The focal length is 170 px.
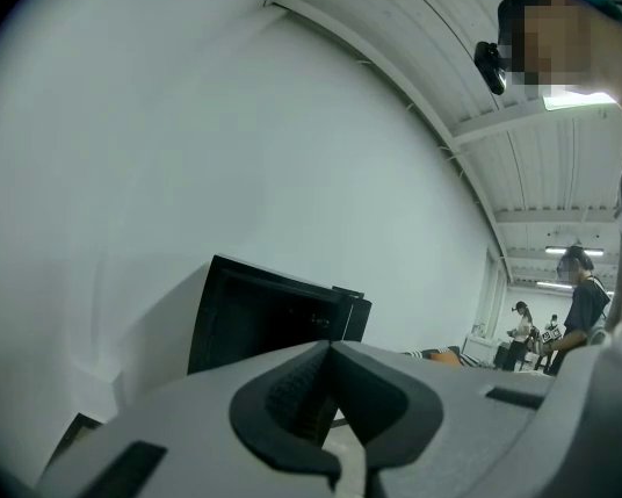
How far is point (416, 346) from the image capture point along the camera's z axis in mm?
1275

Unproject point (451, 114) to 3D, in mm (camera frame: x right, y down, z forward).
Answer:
(1356, -1390, 1179)

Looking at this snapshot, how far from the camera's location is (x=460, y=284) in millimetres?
1663

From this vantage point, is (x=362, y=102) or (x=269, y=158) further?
(x=362, y=102)

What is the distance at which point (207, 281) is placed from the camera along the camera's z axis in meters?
0.319

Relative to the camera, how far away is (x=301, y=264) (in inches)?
32.77

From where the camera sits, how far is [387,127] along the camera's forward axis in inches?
43.44

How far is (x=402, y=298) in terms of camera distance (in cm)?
115.3

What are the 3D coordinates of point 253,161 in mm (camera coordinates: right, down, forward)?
(-261, -390, 738)

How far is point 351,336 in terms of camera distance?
0.427m

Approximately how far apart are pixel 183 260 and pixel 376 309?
107.5 centimetres

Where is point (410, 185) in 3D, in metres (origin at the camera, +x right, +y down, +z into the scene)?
(0.758, -0.509, 1.194)

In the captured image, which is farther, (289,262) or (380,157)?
(380,157)

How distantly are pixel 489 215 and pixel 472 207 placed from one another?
0.531 m

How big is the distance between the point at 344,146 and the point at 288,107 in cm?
37.8

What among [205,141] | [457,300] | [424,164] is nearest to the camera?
[205,141]

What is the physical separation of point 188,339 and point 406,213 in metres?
1.492

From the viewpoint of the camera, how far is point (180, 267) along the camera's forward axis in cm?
62.1

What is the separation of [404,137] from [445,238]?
1.031 metres

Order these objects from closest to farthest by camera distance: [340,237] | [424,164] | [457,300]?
[340,237] < [424,164] < [457,300]

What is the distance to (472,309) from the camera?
1.981 metres

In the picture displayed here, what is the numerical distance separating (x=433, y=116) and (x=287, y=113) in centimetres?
139.3
